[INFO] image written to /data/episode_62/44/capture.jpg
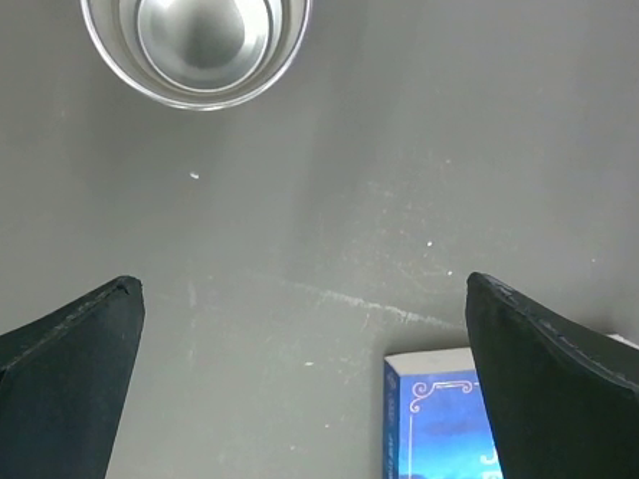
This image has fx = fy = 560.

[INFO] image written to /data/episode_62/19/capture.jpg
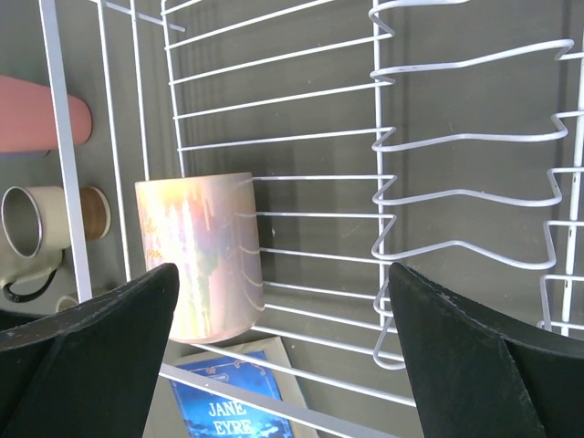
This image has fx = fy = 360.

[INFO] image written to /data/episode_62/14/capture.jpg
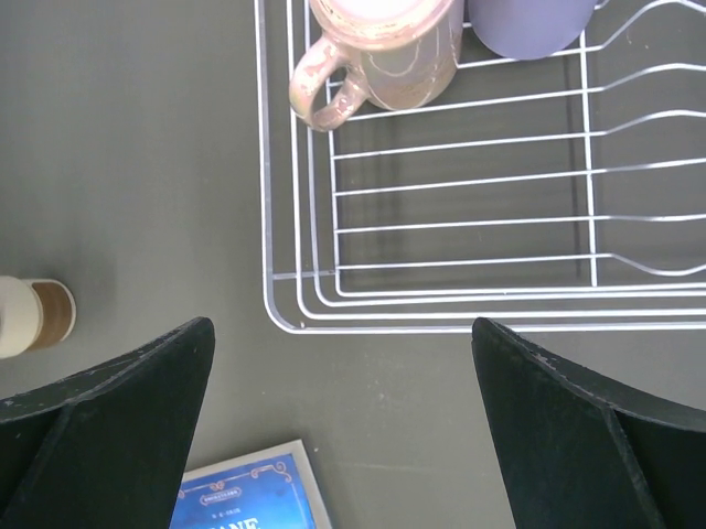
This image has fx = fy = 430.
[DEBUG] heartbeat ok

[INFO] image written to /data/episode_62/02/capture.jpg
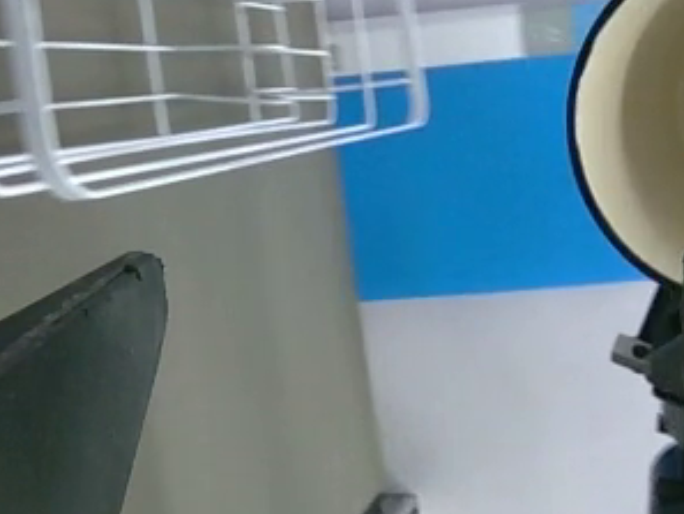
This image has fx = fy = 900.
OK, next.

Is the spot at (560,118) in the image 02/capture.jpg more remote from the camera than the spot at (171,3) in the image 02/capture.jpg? Yes
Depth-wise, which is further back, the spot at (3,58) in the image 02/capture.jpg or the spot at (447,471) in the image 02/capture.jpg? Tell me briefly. The farther one is the spot at (447,471) in the image 02/capture.jpg.
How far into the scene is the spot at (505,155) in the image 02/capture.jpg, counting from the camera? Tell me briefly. Somewhere near 75.1 centimeters.
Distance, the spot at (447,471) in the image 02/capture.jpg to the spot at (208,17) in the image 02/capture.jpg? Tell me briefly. Roughly 49.1 centimeters.
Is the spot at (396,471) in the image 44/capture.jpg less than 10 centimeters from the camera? No
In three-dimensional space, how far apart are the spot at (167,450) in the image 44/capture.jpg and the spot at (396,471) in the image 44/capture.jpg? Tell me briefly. Around 12.6 centimeters, point to point.
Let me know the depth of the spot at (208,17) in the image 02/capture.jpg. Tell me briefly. Roughly 59.5 centimeters.
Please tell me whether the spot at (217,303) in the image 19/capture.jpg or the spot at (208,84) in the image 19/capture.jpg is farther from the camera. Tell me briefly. Farther: the spot at (208,84) in the image 19/capture.jpg
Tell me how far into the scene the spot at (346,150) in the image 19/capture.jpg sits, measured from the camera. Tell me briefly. 27.5 centimeters.
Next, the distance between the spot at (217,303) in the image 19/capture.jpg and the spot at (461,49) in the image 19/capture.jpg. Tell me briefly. approx 23.0 centimeters
